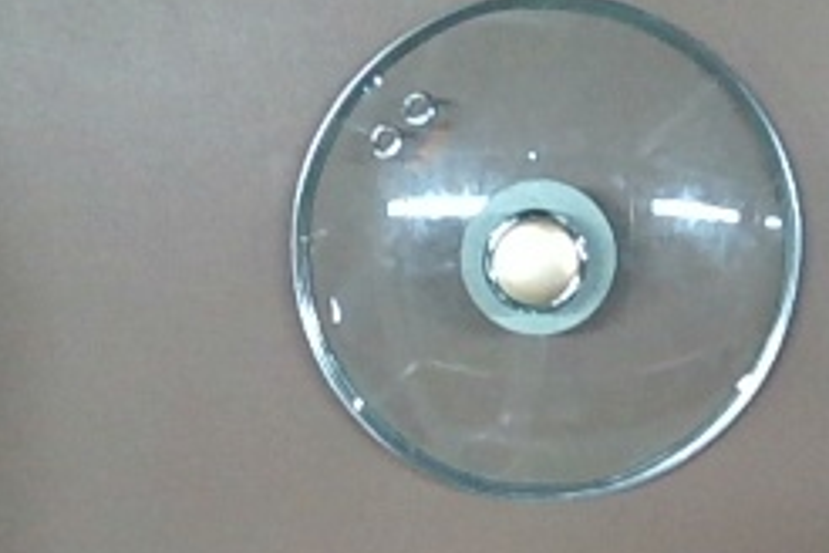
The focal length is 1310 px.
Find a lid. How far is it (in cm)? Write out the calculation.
Position in the image: (544, 204)
Edge pixels: (294, 246), (800, 246)
Size in pixels = 800 - 294 = 506 px
True size ≈ 24.0 cm
Distance = focal length · true size / size in pixels = 1310 · 24.0 / 506 = 62.1 cm
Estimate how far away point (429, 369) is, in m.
0.64
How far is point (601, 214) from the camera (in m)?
0.59
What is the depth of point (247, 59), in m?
0.62
